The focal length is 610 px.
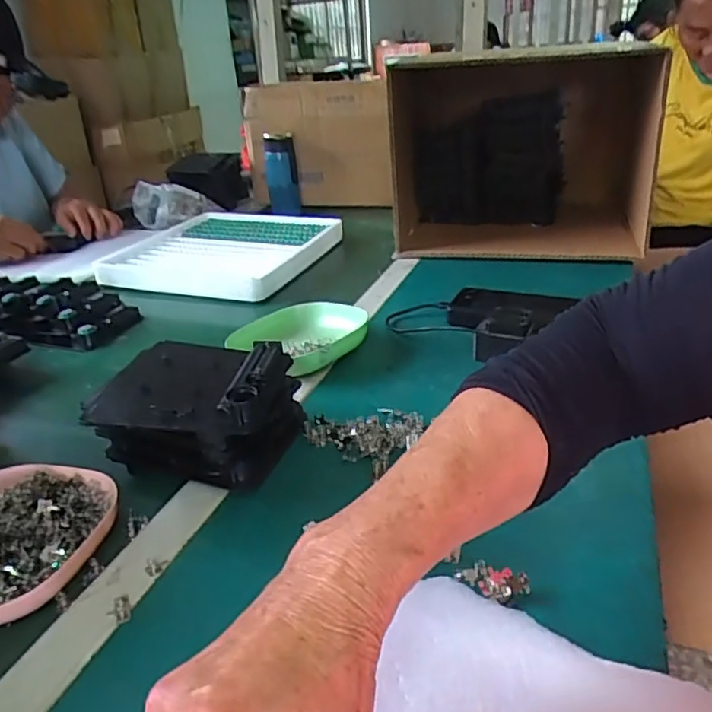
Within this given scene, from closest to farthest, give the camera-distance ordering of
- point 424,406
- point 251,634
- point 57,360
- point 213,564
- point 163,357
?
1. point 251,634
2. point 213,564
3. point 163,357
4. point 424,406
5. point 57,360

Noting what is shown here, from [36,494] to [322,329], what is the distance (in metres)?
0.356

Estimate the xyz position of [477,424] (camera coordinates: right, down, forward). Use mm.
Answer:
(58, 33, 292)

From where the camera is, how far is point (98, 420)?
435mm

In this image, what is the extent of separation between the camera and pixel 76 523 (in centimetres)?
43.1

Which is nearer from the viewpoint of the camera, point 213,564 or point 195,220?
point 213,564

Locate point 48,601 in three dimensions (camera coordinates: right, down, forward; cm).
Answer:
(-19.2, 15.3, 37.9)

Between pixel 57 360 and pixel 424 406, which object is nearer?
pixel 424 406

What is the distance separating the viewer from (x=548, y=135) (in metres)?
1.016

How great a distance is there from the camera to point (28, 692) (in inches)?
12.74

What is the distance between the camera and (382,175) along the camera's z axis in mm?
1241

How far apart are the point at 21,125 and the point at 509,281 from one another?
0.925 meters

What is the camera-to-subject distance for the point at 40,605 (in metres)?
0.375

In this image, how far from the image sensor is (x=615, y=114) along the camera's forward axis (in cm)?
103.9

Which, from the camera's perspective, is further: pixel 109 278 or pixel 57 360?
pixel 109 278

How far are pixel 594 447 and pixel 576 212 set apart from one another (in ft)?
2.714

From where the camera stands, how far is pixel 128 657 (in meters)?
0.342

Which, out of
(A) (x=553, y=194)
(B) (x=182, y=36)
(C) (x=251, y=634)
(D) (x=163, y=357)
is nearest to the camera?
(C) (x=251, y=634)

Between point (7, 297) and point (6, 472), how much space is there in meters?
0.348

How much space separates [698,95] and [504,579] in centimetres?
133.2

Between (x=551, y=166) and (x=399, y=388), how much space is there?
0.642 metres

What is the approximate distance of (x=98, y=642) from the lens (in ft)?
1.161

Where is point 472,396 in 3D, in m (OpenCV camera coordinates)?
(0.059, 0.021, 0.309)
